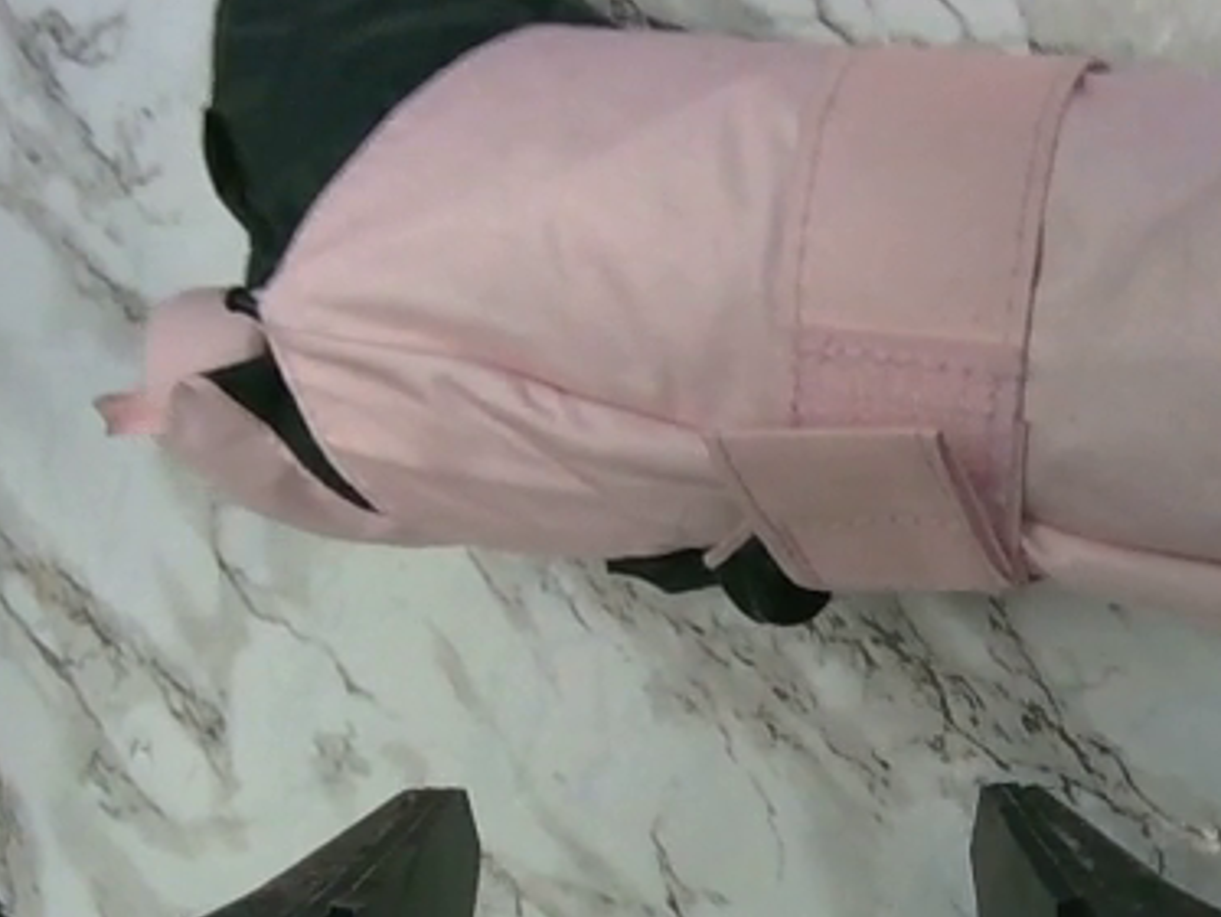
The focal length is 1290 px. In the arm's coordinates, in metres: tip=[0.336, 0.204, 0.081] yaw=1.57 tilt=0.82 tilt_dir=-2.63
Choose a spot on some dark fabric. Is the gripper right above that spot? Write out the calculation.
Dark fabric: pixel (328, 31)
Going straight down, the gripper lands at: (939, 699)
Offset right in the image ≈ -0.074 m
Offset up in the image ≈ 0.102 m
Image right, in the arm's axes = (cos(yaw), sin(yaw)) = (cos(1.57), sin(1.57)) = (0.001, 1.000)
Image up, in the arm's axes = (-sin(yaw), cos(yaw)) = (-1.000, 0.001)
Move = offset right × image right + offset up × image up = -0.074 × (0.001, 1.000) + 0.102 × (-1.000, 0.001) = (-0.102, -0.074) m
Goal = tip + move = (0.336, 0.204) + (-0.102, -0.074) = (0.234, 0.130) m
Distance to move = √((-0.102)² + (-0.074)²) = 0.126 m
Lined up (within 0.02 m)? 0.126 ≥ 0.02, so no
